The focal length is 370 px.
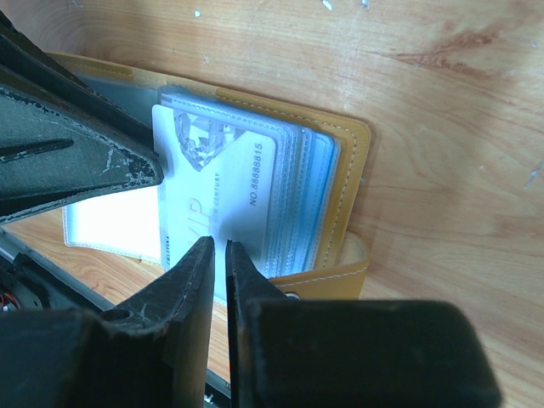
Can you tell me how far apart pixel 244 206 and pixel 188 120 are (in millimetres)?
39

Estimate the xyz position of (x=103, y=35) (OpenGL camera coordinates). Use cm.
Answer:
(-7.5, 7.5, -15.4)

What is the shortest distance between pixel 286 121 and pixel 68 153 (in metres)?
0.082

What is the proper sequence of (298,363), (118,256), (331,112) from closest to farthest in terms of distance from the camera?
(298,363) → (331,112) → (118,256)

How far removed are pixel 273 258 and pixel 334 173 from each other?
0.043m

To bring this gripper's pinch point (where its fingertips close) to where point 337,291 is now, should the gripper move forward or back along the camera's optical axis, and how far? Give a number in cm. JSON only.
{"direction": "back", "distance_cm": 2.1}

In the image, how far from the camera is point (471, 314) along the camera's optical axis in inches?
5.09

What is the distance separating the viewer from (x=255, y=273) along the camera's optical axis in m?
0.104

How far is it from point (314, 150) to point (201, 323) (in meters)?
0.066

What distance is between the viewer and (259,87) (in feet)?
0.426

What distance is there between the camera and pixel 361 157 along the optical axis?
12.2cm

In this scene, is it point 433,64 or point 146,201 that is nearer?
point 433,64

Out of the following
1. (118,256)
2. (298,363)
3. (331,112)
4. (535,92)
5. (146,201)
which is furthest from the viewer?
(118,256)

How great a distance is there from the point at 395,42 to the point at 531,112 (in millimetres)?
38

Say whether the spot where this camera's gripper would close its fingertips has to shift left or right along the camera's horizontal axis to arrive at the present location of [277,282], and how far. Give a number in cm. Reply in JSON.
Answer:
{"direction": "right", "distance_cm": 2.3}

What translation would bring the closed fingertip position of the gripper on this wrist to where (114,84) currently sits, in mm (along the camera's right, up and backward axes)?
(-47, 69, -5)

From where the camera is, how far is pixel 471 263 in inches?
4.79

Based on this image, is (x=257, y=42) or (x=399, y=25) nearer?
(x=399, y=25)

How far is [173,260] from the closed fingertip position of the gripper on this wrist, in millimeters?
37

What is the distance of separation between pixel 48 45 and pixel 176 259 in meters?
0.128

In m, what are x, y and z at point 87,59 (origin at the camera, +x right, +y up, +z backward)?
(-0.083, 0.066, -0.156)

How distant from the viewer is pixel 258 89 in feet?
0.428

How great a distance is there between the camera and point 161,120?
0.139m

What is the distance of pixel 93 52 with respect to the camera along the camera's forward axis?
0.162 metres

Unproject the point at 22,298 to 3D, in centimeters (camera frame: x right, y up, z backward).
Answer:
(-24.4, -9.3, -33.1)

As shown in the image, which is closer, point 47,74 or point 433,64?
point 433,64

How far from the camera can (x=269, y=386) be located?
0.030 metres
